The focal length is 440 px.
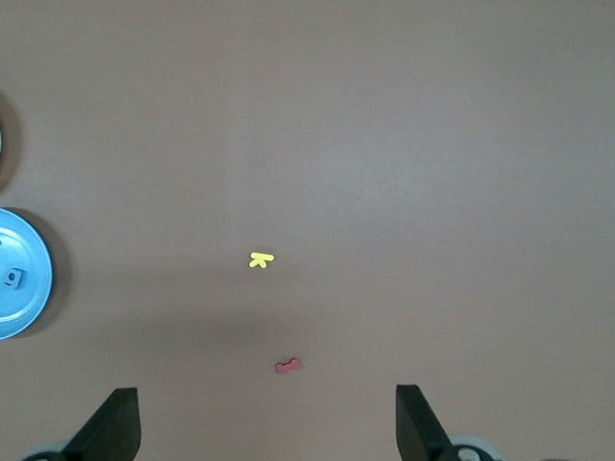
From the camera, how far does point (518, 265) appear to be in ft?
2.14

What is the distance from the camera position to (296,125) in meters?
0.64

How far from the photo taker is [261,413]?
658 millimetres

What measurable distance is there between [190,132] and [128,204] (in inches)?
5.58

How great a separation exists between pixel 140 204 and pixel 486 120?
525mm

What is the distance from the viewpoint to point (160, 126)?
638 mm

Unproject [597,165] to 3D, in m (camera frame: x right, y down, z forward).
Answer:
(0.426, -0.096, 0.648)

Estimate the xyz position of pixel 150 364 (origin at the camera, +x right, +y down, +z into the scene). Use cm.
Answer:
(-23.8, 20.4, 65.2)

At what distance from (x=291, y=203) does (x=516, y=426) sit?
18.93 inches

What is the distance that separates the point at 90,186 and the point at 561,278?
714 mm

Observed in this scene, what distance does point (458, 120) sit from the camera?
2.111 ft

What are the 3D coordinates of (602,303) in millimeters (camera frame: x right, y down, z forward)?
(440, 110, 657)

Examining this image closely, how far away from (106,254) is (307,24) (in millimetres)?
451

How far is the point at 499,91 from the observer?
642mm

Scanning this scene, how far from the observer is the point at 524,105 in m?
0.64

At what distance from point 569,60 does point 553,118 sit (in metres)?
0.09

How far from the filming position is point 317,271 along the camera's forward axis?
650mm

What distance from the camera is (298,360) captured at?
2.148ft
